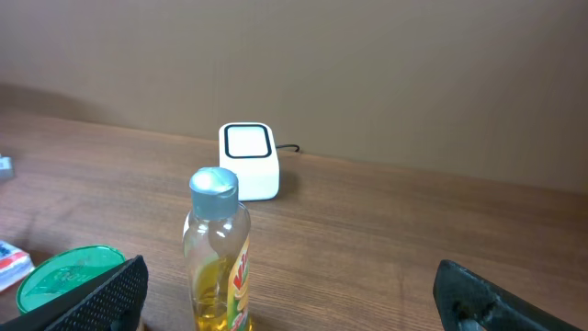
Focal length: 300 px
In the camera's view, which way, left or right, should the green-lidded round jar be pushed to move it toward the gripper?
1: right 2: left
Answer:
1: right
Starting at the bottle at pixel (217, 233) and applying the offset to the green-lidded round jar twice, on which side of the green-lidded round jar do you land, left or right?
1: left 2: right
Answer:
1: left
